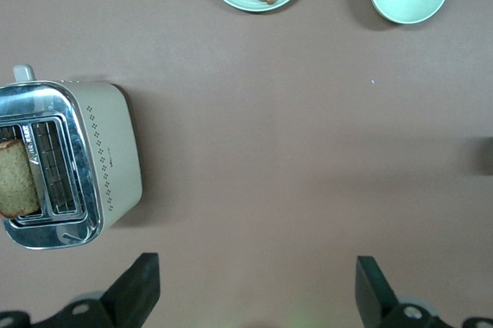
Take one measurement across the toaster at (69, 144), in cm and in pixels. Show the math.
Physical span ~ 25.1 cm
Endpoints: (67, 81), (74, 245)
Span in pixels = sqrt((74 - 67)**2 + (245 - 81)**2) = 164 px
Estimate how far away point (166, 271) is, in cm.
70.4
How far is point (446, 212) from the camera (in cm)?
68.1
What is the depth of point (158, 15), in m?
0.612
